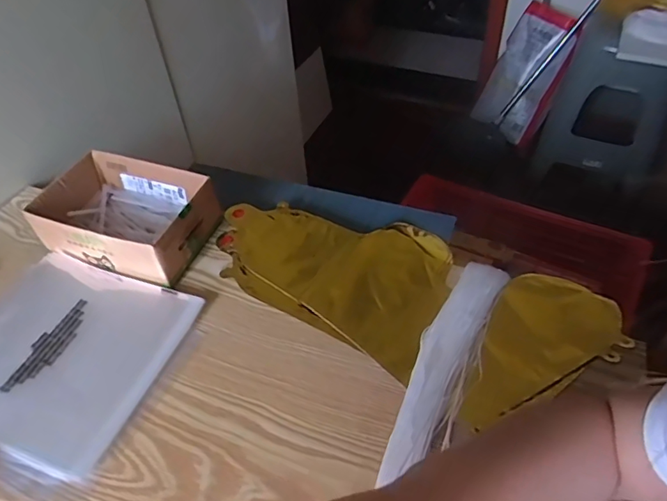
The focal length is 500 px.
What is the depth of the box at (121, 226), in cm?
61.5
